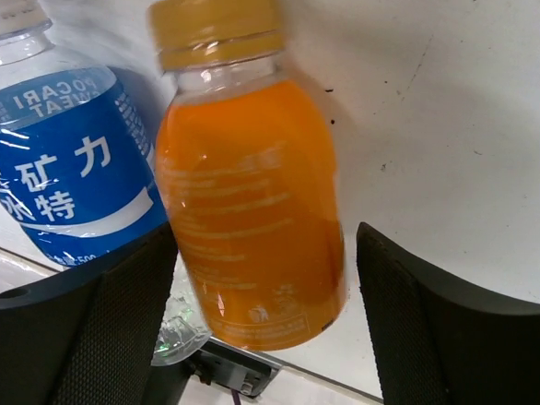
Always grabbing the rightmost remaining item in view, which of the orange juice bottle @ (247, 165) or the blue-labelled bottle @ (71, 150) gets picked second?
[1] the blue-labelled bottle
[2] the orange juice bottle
[1]
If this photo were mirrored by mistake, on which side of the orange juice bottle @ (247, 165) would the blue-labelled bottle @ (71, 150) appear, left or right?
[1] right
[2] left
[1]
